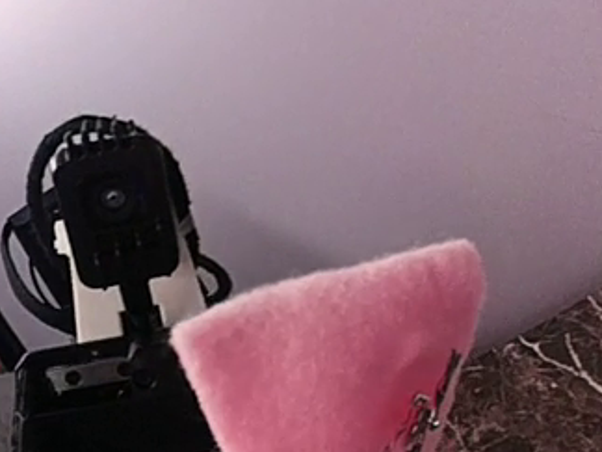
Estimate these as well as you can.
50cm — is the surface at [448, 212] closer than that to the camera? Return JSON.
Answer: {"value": false}
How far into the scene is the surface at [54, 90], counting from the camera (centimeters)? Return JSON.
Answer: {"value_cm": 72}
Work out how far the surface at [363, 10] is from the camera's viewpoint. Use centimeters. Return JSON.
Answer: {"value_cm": 75}
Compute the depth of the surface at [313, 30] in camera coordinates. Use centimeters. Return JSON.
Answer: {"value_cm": 75}
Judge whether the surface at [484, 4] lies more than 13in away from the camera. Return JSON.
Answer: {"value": true}
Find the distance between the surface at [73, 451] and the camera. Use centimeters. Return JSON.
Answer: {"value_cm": 21}
